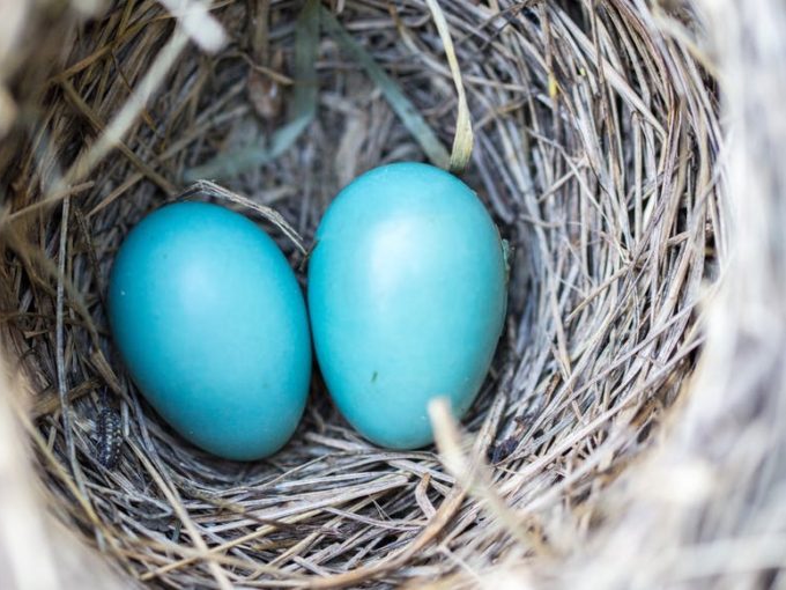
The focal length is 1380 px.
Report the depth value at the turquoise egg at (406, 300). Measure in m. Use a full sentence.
The distance from the camera to the turquoise egg at (406, 300) is 0.131 meters.
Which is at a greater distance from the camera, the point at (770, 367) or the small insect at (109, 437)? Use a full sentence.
Of the point at (770, 367) and the small insect at (109, 437), the more remote from the camera is the small insect at (109, 437).
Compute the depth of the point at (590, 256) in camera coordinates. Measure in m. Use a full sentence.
The point at (590, 256) lies at roughly 0.143 meters from the camera.
